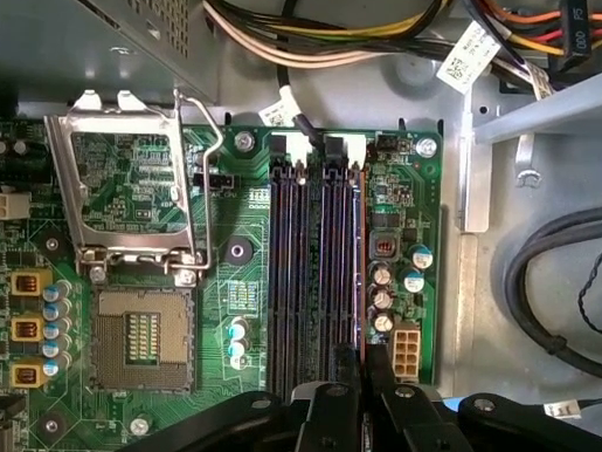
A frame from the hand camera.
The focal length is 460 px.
Prompt: To get the open processor socket out of the picture by the longest sideways route, do I slide it right or left?
Response: Right.

Prompt: When the ram is spotted after the open processor socket during a straight side-to-side glance across the photo, toward which side, right or left, is the glance moving?
Response: Right.

Prompt: Treating the image as a 2D array with row 0 at the bottom, is the ram in a higher-numbered row than the open processor socket?
Response: Yes.

